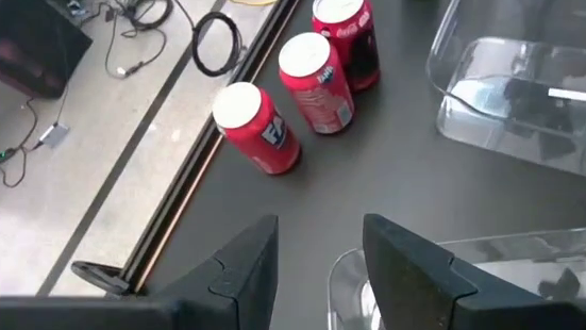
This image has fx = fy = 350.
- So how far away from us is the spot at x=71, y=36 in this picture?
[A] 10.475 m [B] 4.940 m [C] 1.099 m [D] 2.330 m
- [D]
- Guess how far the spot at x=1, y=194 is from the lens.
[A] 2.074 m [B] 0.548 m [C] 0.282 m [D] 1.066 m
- [A]
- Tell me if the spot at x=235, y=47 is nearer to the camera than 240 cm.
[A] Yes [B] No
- [A]
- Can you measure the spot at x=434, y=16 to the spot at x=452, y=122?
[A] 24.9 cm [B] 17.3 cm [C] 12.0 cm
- [B]
